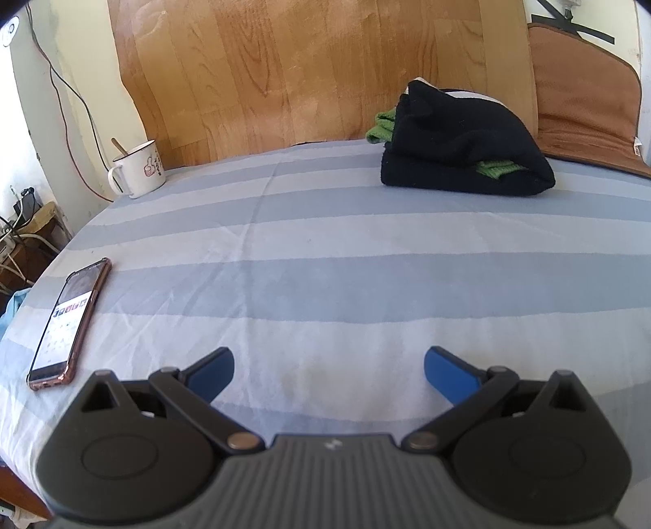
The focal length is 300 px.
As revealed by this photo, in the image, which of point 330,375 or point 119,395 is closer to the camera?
point 119,395

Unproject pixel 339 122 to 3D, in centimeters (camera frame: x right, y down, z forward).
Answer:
(1.5, -26.5, 46.9)

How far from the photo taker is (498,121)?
25.1 centimetres

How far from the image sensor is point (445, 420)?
0.065 meters

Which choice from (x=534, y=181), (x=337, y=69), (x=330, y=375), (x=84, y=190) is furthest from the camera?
(x=84, y=190)

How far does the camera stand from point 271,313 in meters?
0.186

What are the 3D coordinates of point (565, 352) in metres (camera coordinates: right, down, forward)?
(0.131, 0.041, 0.129)

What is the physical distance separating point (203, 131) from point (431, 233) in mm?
476

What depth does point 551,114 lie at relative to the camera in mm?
370

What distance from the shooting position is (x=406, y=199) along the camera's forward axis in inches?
10.37

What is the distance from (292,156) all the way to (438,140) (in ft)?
0.758

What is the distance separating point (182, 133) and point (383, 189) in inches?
17.26

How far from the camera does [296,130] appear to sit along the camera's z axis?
1.579ft

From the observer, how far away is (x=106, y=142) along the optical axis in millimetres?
503

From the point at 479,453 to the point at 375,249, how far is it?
176 millimetres

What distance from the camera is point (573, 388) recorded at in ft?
0.223

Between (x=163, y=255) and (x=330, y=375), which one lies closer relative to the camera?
(x=330, y=375)

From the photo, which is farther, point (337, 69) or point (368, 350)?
point (337, 69)

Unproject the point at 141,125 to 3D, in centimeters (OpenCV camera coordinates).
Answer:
(-39.2, -31.7, 48.3)

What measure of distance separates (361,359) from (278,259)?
0.108 metres

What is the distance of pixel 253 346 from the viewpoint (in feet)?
0.555

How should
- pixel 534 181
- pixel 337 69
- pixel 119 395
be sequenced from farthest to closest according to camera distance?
pixel 337 69
pixel 534 181
pixel 119 395

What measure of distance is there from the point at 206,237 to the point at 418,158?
21.6 cm
